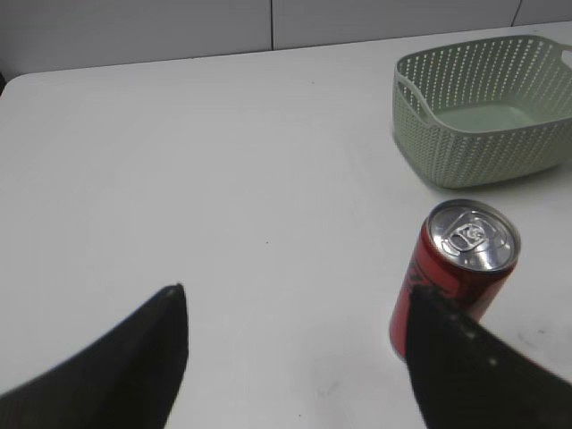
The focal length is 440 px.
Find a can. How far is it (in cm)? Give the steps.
Pixel: (467, 248)
Edges: (407, 268), (493, 298)
Size in pixels = sqrt((493 - 407)^2 + (298 - 268)^2) = 91 px
Actual size ≈ 5.4 cm
Distance from the camera = focal length * actual size / size in pixels = 440 * 5.4 / 91 = 26.1 cm
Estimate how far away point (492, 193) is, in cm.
48.1
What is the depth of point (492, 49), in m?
0.525
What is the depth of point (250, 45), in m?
0.679
